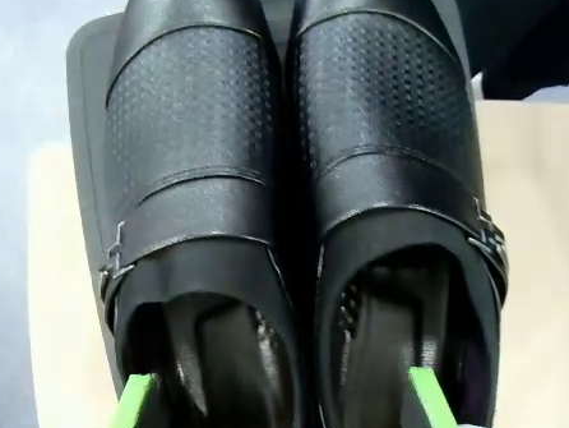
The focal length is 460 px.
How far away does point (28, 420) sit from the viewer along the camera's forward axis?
3.771 feet

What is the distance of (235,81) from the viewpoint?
17.1 centimetres

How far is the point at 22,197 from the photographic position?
4.220 ft

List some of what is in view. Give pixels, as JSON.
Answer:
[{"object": "shoes", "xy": [299, 161]}]

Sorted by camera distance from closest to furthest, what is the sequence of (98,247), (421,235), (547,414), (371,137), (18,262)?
1. (421,235)
2. (371,137)
3. (98,247)
4. (547,414)
5. (18,262)

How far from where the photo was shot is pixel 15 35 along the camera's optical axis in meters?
1.417

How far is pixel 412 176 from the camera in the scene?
14.7 centimetres

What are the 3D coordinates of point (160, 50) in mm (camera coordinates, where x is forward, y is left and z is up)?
(175, 50, 66)

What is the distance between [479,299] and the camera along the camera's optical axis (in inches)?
5.38

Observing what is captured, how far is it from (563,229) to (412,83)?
9.16 inches

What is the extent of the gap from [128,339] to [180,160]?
6.3 centimetres

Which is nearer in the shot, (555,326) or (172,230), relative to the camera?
(172,230)

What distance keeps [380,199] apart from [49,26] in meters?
1.674

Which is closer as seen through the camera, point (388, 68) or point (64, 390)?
point (388, 68)

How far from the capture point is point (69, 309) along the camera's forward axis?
32.0cm

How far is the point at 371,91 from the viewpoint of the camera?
165 millimetres

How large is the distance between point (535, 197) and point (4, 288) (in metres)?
1.412

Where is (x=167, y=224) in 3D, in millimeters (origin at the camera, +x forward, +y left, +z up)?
(146, 38, -3)
